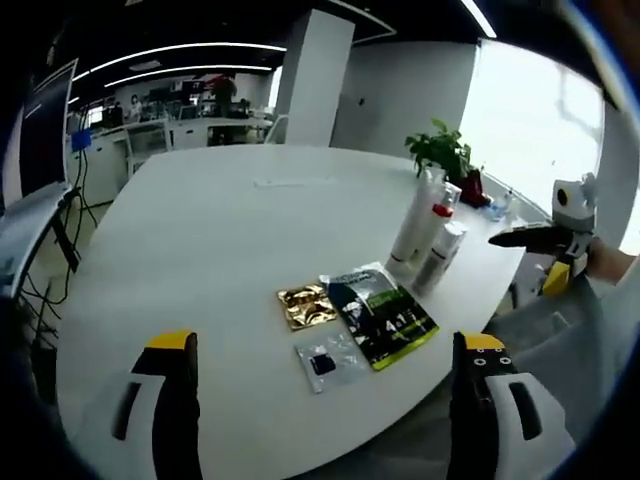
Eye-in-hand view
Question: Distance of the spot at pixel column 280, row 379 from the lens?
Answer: 17.9 cm

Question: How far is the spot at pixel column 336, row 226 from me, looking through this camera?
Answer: 44.7 cm

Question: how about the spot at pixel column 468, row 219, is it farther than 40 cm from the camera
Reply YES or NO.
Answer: YES

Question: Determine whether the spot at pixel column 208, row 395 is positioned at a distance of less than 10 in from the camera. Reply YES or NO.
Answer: YES

